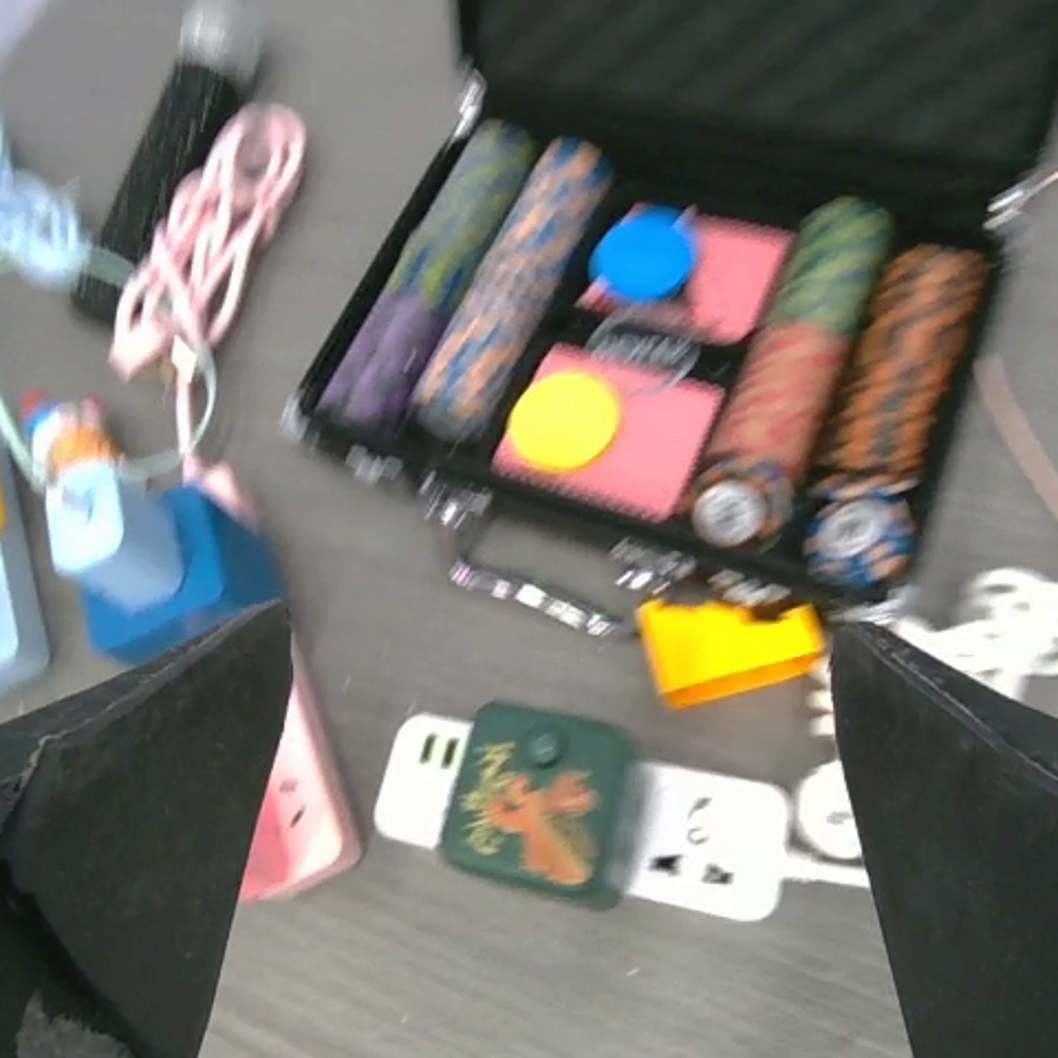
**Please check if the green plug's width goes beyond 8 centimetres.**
No

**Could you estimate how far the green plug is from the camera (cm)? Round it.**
31 centimetres

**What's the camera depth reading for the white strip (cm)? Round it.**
35 centimetres

